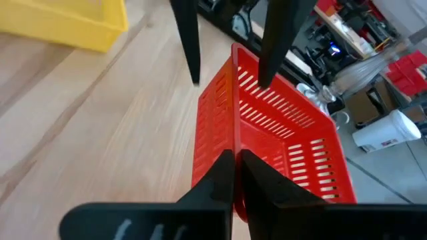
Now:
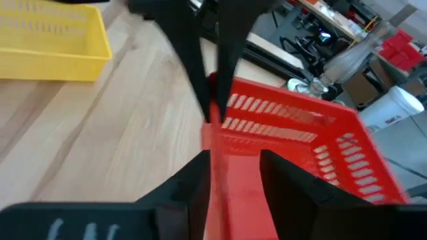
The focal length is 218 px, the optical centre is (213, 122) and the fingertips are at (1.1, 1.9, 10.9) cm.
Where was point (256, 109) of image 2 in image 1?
[261, 96]
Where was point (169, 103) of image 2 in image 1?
[177, 87]
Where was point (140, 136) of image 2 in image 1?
[145, 114]
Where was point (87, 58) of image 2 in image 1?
[100, 25]
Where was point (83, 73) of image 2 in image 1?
[95, 40]
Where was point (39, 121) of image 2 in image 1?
[44, 82]
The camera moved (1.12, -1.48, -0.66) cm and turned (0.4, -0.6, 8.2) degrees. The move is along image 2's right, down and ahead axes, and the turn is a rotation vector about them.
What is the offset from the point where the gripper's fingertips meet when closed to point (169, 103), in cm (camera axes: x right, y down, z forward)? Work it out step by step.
In image 1: (177, 87)
Lens distortion: small
Without the rotation = (177, 87) rotated by (-0.4, 0.6, -8.2) degrees = (175, 94)
Shift in y = 94 - 103 = -9 px, too small to triangulate
Depth by eye ≈ 36.0 cm
Right of the camera = (x - centre x) * depth / focal length = (169 - 213) * 36.0 / 218 = -7.3 cm
Down from the camera = (y - centre y) * depth / focal length = (103 - 122) * 36.0 / 218 = -3.1 cm
From the fingertips = (right, down, depth) - fingertips = (-7.3, -3.1, 36.0) - (1.1, 1.9, 10.9) = (-8.4, -5.0, 25.1) cm
If I closed now, would that point be between the fingertips? no
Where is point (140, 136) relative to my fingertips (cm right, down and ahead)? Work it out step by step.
In image 1: (145, 114)
Lens distortion: small
Without the rotation = (145, 114) rotated by (-0.4, 0.6, -8.2) degrees = (147, 125)
Shift in y = 125 - 136 = -11 px
Pixels from centre = 125 - 122 = 3 px
Depth = (focal length * move down - pixels from centre * move ahead) / shift = (218 * (-1.48) - 3 * (-0.66)) / (-11) = (-322.64 - (-1.98)) / (-11) = -320.66 / (-11) = 29.2 cm
Right of the camera = (x - centre x) * depth / focal length = (140 - 213) * 29.2 / 218 = -9.8 cm
Down from the camera = (y - centre y) * depth / focal length = (136 - 122) * 29.2 / 218 = 1.9 cm
From the fingertips = (right, down, depth) - fingertips = (-9.8, 1.9, 29.2) - (1.1, 1.9, 10.9) = (-10.9, 0.0, 18.3) cm
If I closed now, would that point be between the fingertips? no
